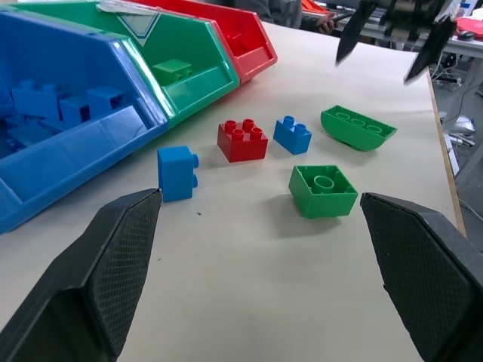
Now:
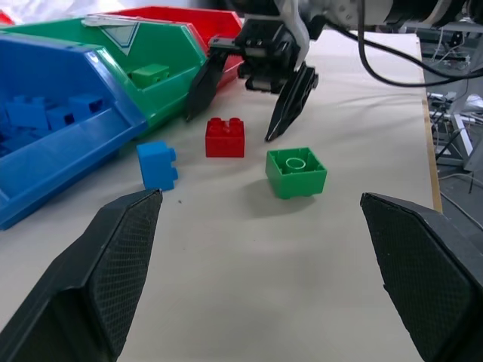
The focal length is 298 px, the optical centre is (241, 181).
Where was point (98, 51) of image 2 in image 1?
[123, 41]
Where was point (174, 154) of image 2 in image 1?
[197, 161]
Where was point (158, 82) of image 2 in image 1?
[180, 80]
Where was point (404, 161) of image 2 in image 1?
[425, 186]
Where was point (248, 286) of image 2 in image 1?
[281, 315]
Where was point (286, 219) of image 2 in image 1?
[313, 241]
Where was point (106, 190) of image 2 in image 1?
[119, 193]
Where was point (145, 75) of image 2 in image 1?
[167, 71]
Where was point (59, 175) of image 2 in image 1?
[76, 176]
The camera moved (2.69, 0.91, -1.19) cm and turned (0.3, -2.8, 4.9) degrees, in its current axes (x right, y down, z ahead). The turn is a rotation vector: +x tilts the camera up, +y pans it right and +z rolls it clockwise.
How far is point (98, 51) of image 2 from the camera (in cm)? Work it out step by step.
Match in image 1: (123, 41)
Lens distortion: small
With the camera's turn undone = (123, 41) rotated by (-0.3, 2.8, -4.9) degrees = (129, 55)
Disparity in x = 129 - 98 = 31 px
Pixels from centre = 129 - 241 = -112 px
Depth = (focal length · move right - pixels from centre · move ahead) / disparity = (298 · 2.69 - (-112) · (-1.19)) / 31 = (801.62 - 133.28) / 31 = 668.34 / 31 = 21.6 cm
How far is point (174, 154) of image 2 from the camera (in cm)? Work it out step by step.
Match in image 1: (197, 161)
Lens distortion: small
With the camera's turn undone = (197, 161) rotated by (-0.3, 2.8, -4.9) degrees = (210, 166)
Disparity in x = 210 - 174 = 36 px
Pixels from centre = 210 - 241 = -31 px
Depth = (focal length · move right - pixels from centre · move ahead) / disparity = (298 · 2.69 - (-31) · (-1.19)) / 36 = (801.62 - 36.89) / 36 = 764.73 / 36 = 21.2 cm
